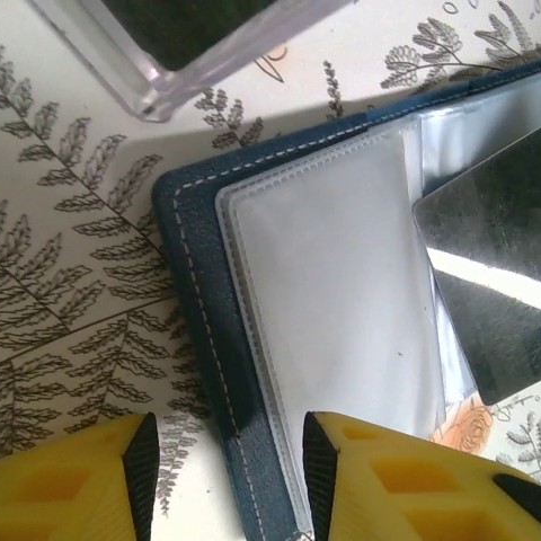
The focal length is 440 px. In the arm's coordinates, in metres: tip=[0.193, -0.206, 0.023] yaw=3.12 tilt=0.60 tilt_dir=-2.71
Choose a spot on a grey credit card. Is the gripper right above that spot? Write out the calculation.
Grey credit card: at (500, 228)
Where the gripper would land: (222, 424)
Offset right in the image ≈ 0.089 m
Offset up in the image ≈ 0.038 m
Image right, in the arm's axes = (cos(yaw), sin(yaw)) = (cos(3.12), sin(3.12)) = (-1.000, 0.022)
Image up, in the arm's axes = (-sin(yaw), cos(yaw)) = (-0.022, -1.000)
Move = offset right × image right + offset up × image up = 0.089 × (-1.000, 0.022) + 0.038 × (-0.022, -1.000) = (-0.090, -0.036) m
Target = tip + move = (0.193, -0.206) + (-0.090, -0.036) = (0.103, -0.242) m
Length of the move = √((-0.090)² + (-0.036)²) = 0.097 m
Lined up (within 0.02 m)? 0.097 ≥ 0.02, so no
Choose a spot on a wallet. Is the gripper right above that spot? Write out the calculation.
Wallet: at (315, 310)
Where the gripper would land: (222, 424)
Offset right in the image ≈ 0.025 m
Offset up in the image ≈ 0.023 m
Image right, in the arm's axes = (cos(yaw), sin(yaw)) = (cos(3.12), sin(3.12)) = (-1.000, 0.022)
Image up, in the arm's axes = (-sin(yaw), cos(yaw)) = (-0.022, -1.000)
Move = offset right × image right + offset up × image up = 0.025 × (-1.000, 0.022) + 0.023 × (-0.022, -1.000) = (-0.026, -0.022) m
Target = tip + move = (0.193, -0.206) + (-0.026, -0.022) = (0.167, -0.228) m
Length of the move = √((-0.026)² + (-0.022)²) = 0.034 m
Lined up (within 0.02 m)? 0.034 ≥ 0.02, so no
